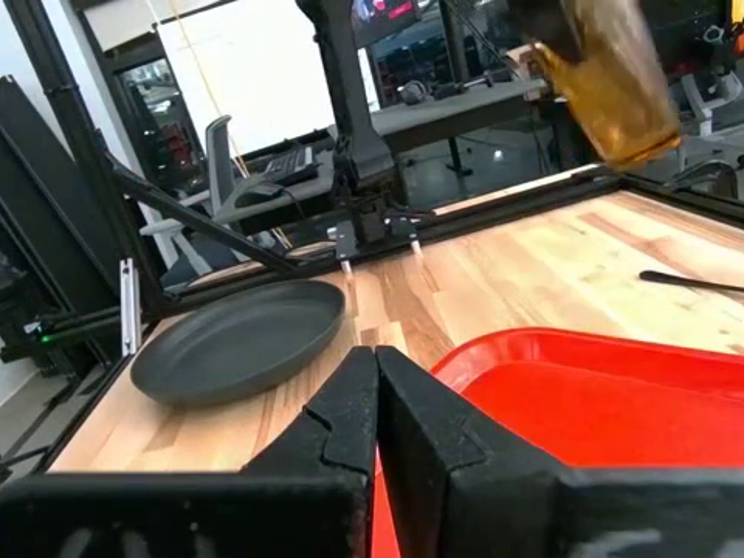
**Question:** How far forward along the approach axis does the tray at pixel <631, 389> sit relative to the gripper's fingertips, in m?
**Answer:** 0.201 meters.

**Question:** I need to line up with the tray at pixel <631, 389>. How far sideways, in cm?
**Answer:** 19.8 centimeters right.

